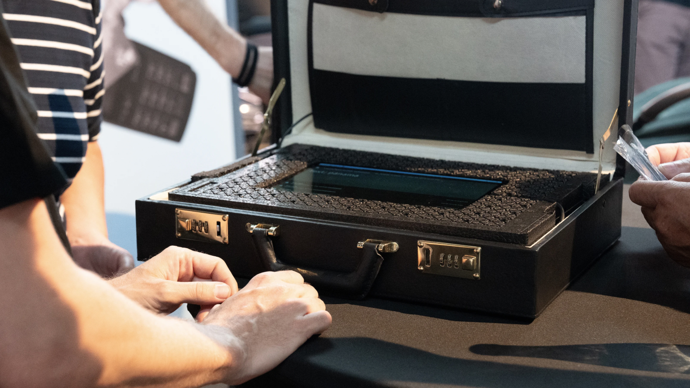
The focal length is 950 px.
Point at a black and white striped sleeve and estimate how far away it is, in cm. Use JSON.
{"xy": [96, 84], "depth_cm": 128.4}
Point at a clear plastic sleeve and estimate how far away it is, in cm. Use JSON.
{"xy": [636, 154], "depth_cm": 110.1}
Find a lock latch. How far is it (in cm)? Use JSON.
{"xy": [448, 259], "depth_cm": 96.6}
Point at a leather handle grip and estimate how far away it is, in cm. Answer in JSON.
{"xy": [325, 277], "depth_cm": 101.0}
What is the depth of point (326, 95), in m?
1.363
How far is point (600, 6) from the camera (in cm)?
114.5
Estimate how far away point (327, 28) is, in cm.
133.1
